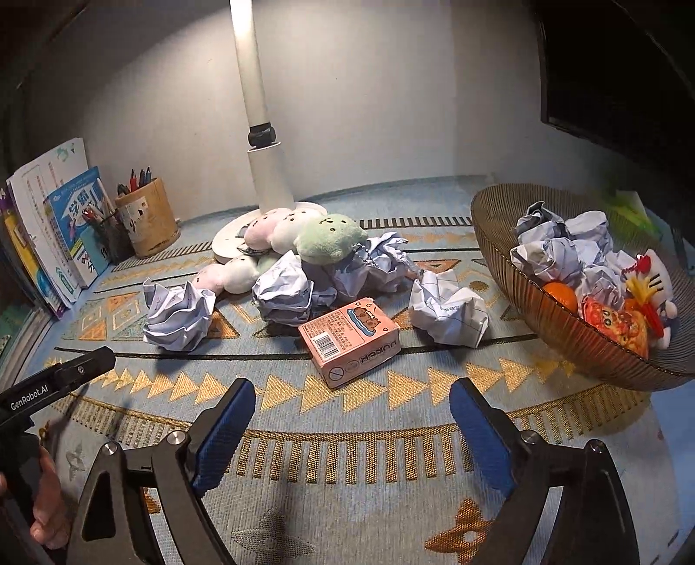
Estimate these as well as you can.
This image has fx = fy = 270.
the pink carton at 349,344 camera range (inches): 6.4
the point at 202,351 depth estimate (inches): 7.6
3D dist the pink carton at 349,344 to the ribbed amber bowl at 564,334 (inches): 4.9
